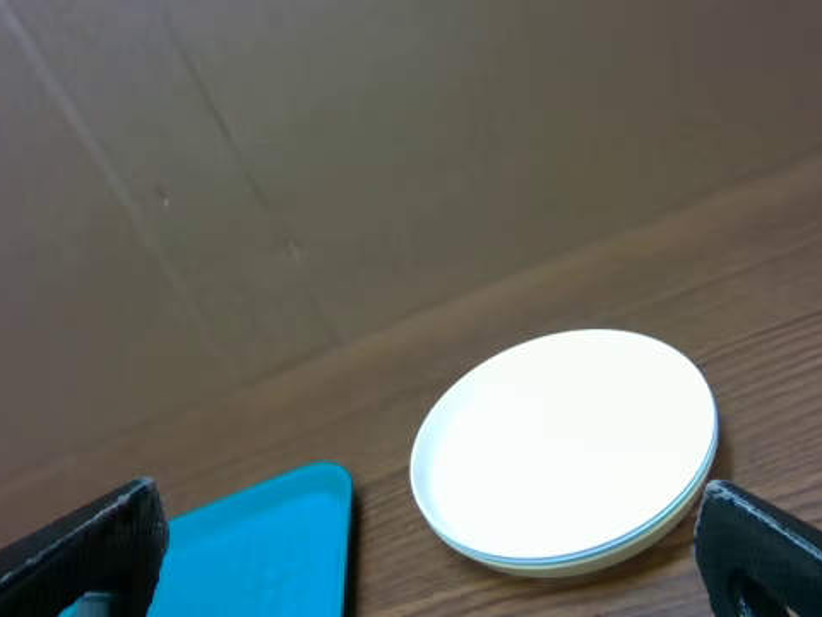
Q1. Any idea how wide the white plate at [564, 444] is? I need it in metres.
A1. 0.176m

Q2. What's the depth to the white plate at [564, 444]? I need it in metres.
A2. 0.348m

